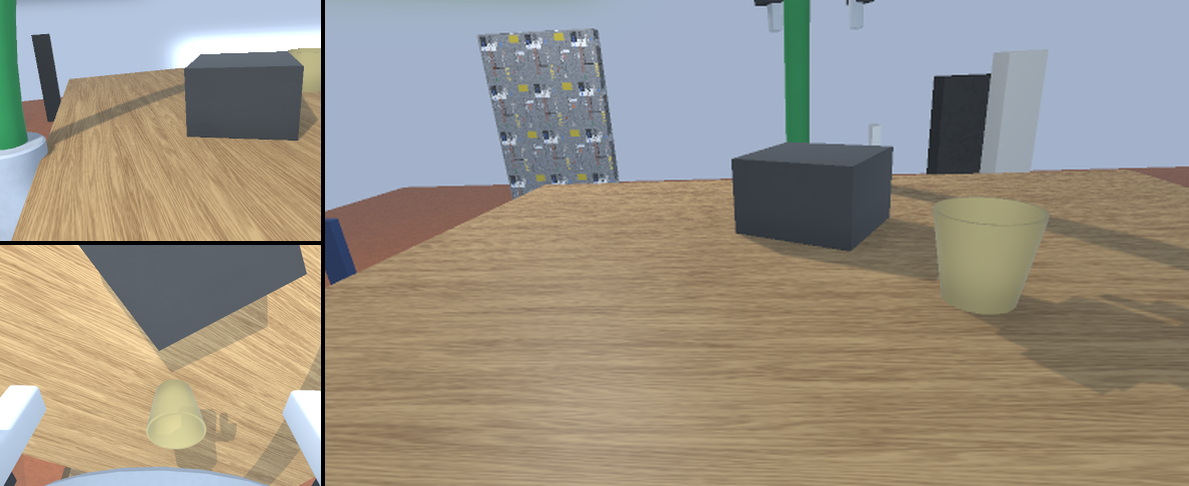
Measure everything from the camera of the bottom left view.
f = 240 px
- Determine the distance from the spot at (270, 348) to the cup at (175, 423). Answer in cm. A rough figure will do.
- 19 centimeters.
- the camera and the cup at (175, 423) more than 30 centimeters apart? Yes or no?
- Yes.
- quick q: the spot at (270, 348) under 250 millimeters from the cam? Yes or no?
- No.
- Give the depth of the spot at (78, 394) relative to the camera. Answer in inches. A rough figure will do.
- 17 inches.
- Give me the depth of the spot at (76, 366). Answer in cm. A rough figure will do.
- 39 centimeters.
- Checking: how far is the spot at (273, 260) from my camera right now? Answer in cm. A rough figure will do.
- 20 centimeters.
